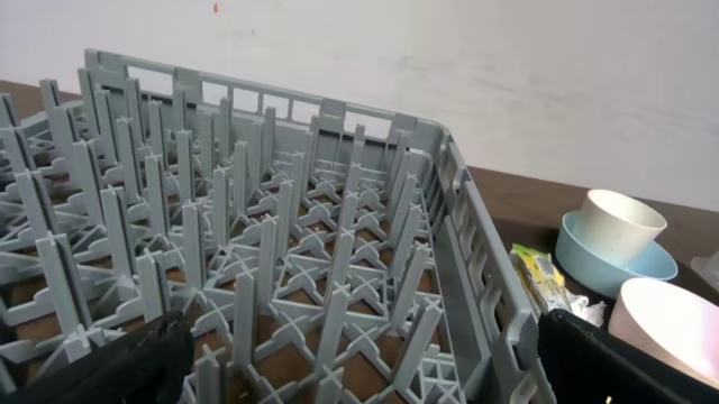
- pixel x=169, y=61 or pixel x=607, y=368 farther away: pixel x=169, y=61
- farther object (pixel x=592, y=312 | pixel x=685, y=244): pixel x=685, y=244
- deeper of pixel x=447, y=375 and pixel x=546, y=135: pixel x=546, y=135
